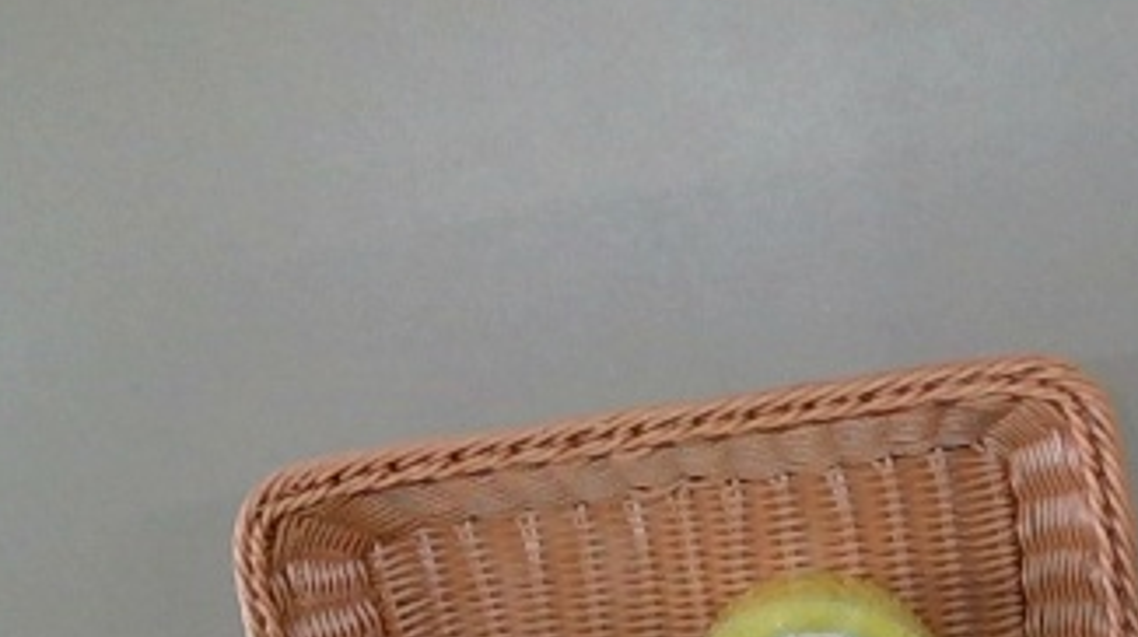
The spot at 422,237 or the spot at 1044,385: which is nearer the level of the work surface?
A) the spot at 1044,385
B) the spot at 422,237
B
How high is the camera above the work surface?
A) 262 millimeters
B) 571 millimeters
B
